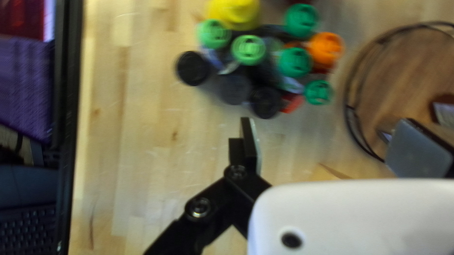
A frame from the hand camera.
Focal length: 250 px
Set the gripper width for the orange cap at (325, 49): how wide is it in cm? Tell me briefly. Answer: Around 3.6 cm across.
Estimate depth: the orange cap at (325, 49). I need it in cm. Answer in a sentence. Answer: The orange cap at (325, 49) sits about 26.8 cm away.
